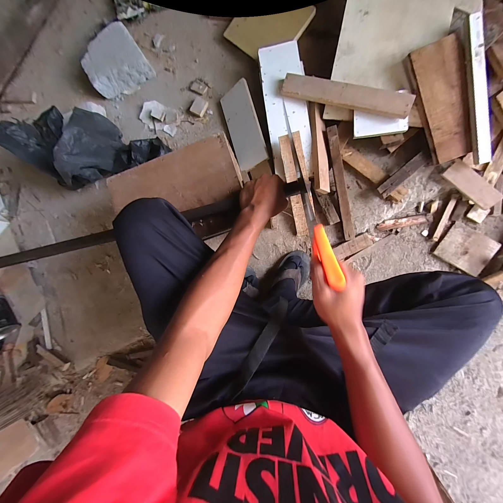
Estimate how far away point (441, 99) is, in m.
0.55
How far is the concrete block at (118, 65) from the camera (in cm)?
74.6
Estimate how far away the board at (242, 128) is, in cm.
66.8
